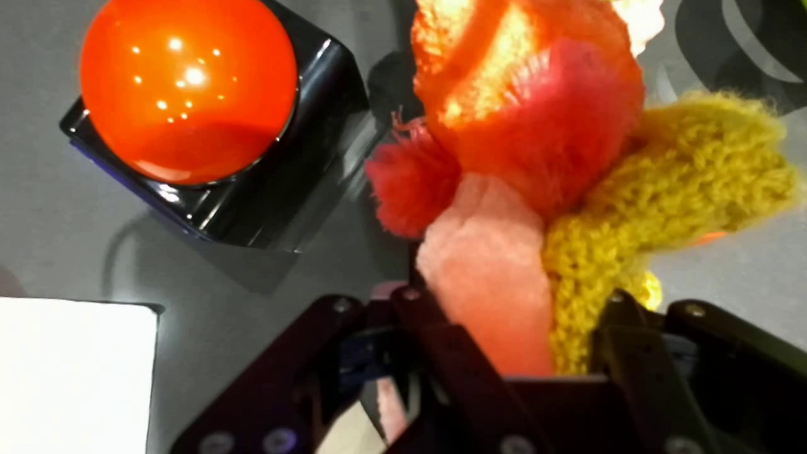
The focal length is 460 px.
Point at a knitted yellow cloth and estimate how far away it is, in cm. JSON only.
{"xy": [655, 176], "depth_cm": 12.4}
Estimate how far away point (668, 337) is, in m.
0.11
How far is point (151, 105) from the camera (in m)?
0.18
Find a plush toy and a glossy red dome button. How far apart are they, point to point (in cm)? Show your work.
Plush toy: pixel (488, 272), depth: about 13.0 cm
Glossy red dome button: pixel (189, 89), depth: about 17.9 cm
Difference in the image plane: about 12.6 cm
Depth difference = 17.9 - 13.0 = 4.9 cm
Distance = sqrt(difference in the image plane^2 + depth difference^2) = sqrt(12.6^2 + 4.9^2) = 13.5 cm
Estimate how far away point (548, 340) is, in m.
0.12
